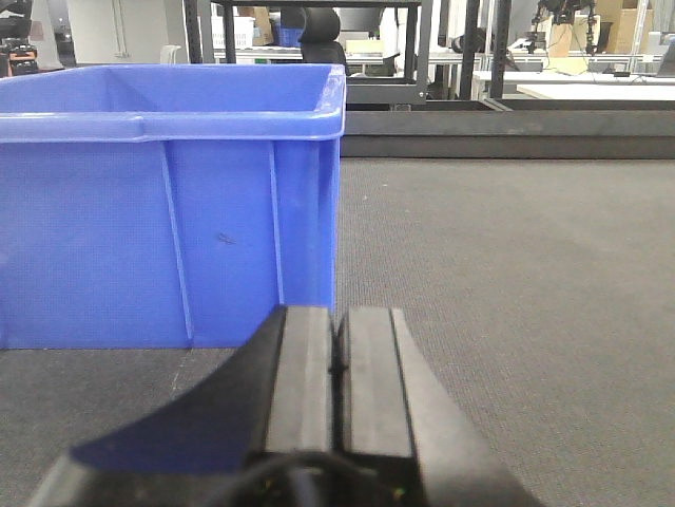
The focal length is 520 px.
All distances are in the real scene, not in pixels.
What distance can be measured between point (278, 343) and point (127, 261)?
10.79 inches

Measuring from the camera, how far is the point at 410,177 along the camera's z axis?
0.845 metres

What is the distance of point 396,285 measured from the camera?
0.491 m

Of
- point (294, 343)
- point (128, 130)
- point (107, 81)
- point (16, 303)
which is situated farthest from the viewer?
point (107, 81)

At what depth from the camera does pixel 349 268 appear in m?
0.527

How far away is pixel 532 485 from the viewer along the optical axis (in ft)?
0.906

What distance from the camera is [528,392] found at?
0.346 meters

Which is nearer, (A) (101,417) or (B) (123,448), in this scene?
(B) (123,448)

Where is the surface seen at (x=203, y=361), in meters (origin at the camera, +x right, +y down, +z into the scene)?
(-0.087, 0.095, 0.376)

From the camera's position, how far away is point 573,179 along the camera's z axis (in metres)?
0.845

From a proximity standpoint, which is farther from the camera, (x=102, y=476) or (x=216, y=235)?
(x=216, y=235)

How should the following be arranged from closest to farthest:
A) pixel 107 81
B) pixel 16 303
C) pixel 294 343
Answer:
pixel 294 343 → pixel 16 303 → pixel 107 81

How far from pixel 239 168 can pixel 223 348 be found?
0.467ft

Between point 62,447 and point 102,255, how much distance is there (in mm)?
117

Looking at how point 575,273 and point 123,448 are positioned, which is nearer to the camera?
point 123,448

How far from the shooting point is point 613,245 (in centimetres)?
58.8

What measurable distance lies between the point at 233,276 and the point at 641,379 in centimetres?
28.8

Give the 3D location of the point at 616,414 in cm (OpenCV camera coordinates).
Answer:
(18.1, 11.5, 32.7)

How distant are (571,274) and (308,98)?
405 mm

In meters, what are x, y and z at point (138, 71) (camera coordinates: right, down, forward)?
(-0.250, -0.212, 0.707)

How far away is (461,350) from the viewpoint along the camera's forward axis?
39.0 centimetres

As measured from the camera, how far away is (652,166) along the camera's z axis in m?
0.917

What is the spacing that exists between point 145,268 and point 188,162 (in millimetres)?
84
